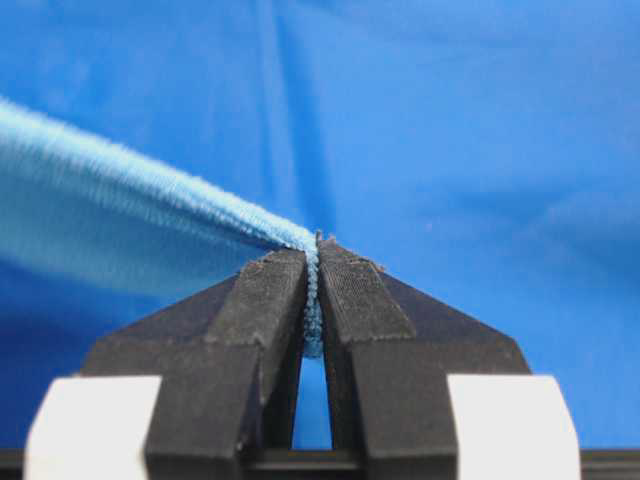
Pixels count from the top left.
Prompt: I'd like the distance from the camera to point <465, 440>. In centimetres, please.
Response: 7

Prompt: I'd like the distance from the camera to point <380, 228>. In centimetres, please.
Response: 33

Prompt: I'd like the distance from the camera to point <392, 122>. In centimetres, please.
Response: 35

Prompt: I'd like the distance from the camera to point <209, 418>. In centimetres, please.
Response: 8

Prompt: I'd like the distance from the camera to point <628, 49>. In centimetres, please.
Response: 37

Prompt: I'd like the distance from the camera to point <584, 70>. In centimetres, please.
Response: 37

